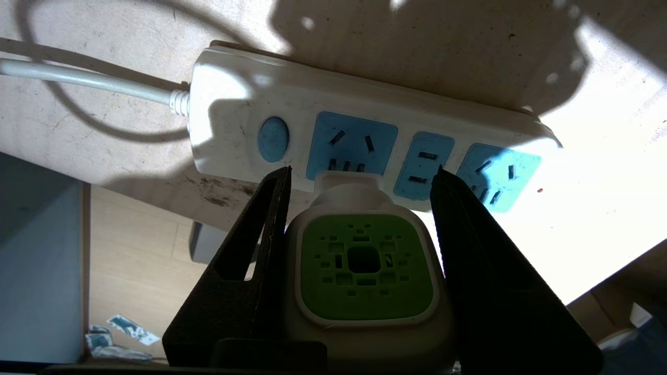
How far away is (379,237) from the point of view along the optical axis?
0.306ft

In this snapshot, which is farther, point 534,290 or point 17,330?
point 17,330

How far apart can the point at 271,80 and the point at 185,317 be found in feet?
0.317

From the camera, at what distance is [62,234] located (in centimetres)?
111.6

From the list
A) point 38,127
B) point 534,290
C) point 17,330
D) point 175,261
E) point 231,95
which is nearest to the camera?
point 534,290

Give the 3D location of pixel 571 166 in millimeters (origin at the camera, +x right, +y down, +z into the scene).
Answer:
(129, -14, 183)

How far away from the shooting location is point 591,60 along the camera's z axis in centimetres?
15.1

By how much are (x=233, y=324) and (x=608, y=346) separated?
130.5 cm

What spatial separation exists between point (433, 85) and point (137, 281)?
1603mm

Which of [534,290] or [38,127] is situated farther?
[38,127]

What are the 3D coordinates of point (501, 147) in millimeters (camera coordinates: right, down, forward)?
(72, -20, 146)

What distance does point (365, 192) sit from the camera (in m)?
0.110

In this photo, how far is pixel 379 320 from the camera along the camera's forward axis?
78 mm

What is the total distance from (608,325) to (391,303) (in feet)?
4.319

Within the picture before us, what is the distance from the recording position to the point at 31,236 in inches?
38.04

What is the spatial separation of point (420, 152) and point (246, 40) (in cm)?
9.1

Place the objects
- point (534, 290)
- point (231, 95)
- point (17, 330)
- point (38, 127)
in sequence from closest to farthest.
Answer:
point (534, 290)
point (231, 95)
point (38, 127)
point (17, 330)

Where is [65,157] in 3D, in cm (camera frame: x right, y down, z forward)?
(-14.9, -2.0, 18.7)

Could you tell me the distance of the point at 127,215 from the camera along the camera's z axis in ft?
4.109

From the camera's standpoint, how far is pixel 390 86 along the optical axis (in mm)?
151

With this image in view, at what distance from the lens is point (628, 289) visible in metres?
1.185

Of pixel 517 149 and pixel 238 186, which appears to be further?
pixel 238 186

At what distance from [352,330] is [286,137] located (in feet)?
0.302
